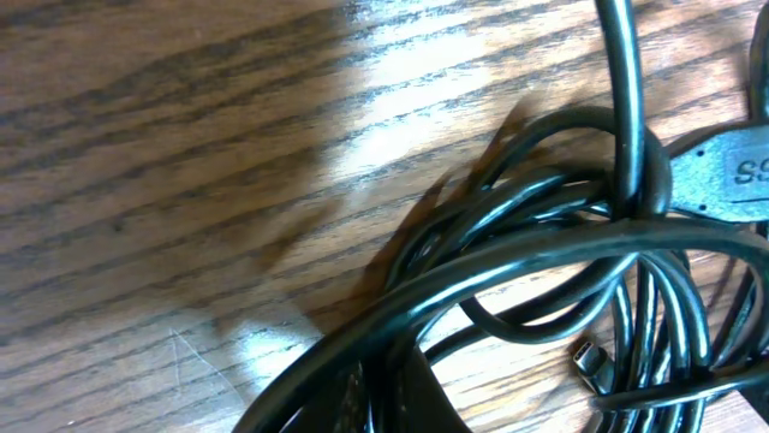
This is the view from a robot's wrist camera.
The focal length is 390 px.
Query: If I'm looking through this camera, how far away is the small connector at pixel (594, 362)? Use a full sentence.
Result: In this image, the depth of the small connector at pixel (594, 362) is roughly 12.7 centimeters.
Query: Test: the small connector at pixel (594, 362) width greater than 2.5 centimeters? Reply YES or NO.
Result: NO
